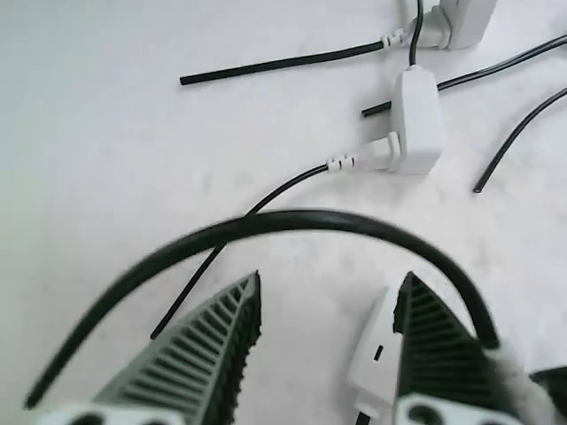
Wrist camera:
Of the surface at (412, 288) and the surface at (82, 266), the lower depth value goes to the surface at (412, 288).
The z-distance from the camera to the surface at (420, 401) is 7.0 centimeters.
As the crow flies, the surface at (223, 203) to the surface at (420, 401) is 14.5 centimeters.
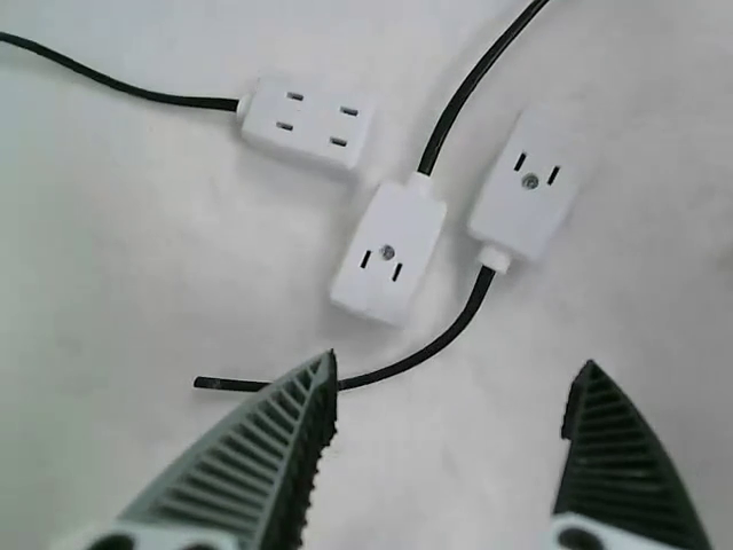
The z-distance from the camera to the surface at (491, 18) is 18.1 centimeters.
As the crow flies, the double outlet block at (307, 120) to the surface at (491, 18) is 7.4 centimeters.
